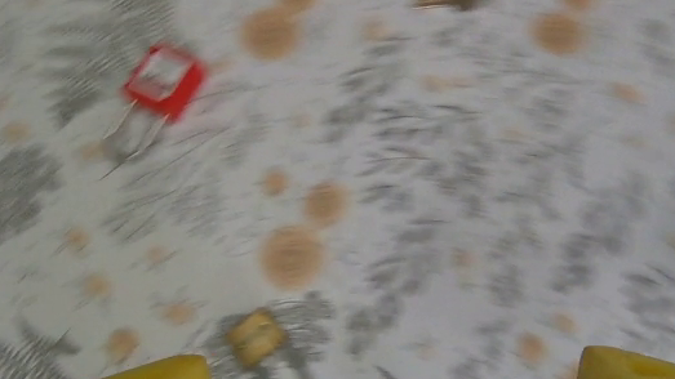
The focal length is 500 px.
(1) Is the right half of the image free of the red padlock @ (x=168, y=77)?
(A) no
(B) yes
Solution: (B) yes
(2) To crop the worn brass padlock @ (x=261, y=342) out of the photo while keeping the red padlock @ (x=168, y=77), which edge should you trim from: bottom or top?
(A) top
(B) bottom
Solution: (B) bottom
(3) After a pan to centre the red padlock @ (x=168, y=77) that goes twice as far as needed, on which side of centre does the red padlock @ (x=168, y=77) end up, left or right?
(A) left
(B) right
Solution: (B) right
